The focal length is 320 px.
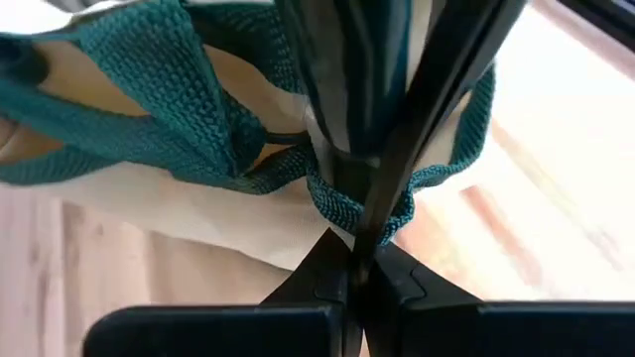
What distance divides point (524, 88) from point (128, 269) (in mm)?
284

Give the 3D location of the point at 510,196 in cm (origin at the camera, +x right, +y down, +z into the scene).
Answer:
(11.0, 1.1, 18.9)

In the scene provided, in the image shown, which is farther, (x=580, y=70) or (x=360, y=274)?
(x=580, y=70)

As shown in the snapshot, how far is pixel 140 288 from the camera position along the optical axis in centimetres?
17.4

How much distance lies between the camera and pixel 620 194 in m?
0.185

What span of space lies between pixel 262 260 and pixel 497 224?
133 mm

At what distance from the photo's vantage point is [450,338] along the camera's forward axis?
0.137ft

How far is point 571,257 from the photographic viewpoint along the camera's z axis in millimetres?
169

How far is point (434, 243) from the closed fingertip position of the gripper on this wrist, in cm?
8.7

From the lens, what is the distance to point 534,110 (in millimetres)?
220

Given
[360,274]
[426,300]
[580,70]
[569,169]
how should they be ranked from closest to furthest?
[426,300] → [360,274] → [569,169] → [580,70]

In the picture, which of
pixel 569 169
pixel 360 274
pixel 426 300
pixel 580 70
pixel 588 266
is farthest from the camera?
pixel 580 70

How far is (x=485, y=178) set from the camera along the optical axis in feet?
0.642

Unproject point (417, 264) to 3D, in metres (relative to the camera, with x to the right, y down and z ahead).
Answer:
(0.021, 0.019, 0.073)

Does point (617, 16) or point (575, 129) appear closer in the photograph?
point (575, 129)

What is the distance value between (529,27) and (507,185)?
0.158 metres

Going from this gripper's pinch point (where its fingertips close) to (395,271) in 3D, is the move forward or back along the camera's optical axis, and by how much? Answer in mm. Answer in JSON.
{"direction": "back", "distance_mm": 40}

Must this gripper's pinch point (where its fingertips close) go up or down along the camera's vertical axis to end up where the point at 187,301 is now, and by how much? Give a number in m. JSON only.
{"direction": "down", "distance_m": 0.047}

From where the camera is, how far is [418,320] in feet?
0.170

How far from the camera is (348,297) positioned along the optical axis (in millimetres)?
69

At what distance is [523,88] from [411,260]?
215mm

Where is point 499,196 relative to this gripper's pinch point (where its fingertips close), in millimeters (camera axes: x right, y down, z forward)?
(93, -8, 80)

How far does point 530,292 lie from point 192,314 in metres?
0.179

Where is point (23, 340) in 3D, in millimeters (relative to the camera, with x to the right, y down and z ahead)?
(-154, 83, 164)

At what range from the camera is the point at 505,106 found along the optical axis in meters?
0.223

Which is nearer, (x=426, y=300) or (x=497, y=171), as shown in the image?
(x=426, y=300)

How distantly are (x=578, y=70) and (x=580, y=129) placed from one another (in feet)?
0.185
